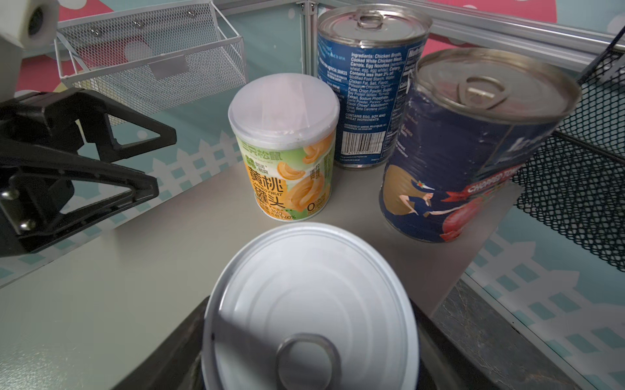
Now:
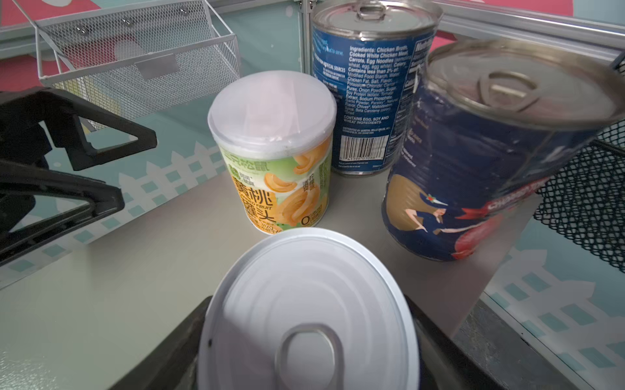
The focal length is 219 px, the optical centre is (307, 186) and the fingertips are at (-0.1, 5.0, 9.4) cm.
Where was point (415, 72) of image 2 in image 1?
[408, 76]
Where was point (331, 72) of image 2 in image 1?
[335, 75]
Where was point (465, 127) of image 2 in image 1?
[446, 122]
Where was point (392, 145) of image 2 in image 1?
[388, 140]
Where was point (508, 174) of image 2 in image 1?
[482, 160]
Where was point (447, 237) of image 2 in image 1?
[435, 219]
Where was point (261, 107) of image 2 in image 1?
[275, 104]
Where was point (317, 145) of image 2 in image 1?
[323, 138]
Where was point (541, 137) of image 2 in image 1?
[505, 130]
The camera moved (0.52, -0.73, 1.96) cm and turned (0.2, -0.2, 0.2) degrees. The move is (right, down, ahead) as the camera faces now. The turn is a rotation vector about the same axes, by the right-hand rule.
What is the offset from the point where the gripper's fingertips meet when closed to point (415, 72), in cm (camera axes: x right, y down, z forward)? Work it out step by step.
Same point in image 1: (408, 76)
Lens distortion: small
Corrected for the turn = (408, 76) rotated by (-0.2, 0.2, -0.2) degrees = (408, 76)
Parallax in x = 408 - 415 = -7 px, too small to triangulate
Estimated depth ~ 14.3 cm
Right of the camera ~ 7.1 cm
Down from the camera ~ -7.0 cm
Offset = (right, down, depth) - fingertips = (7.1, -7.0, 14.3) - (-0.1, 5.0, 9.4) = (7.2, -12.0, 4.9) cm
Between the fingers? no
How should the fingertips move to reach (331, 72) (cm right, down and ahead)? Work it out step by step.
Same point in image 1: (335, 75)
Lens distortion: small
Corrected for the turn = (335, 75) rotated by (-0.2, 0.2, -0.2) degrees = (335, 76)
Parallax in x = 335 - 331 = 4 px, too small to triangulate
Estimated depth ~ 14.7 cm
Right of the camera ~ 1.6 cm
Down from the camera ~ -7.2 cm
Offset = (right, down, depth) - fingertips = (1.6, -7.2, 14.7) - (-0.1, 5.0, 9.4) = (1.7, -12.2, 5.3) cm
Between the fingers? no
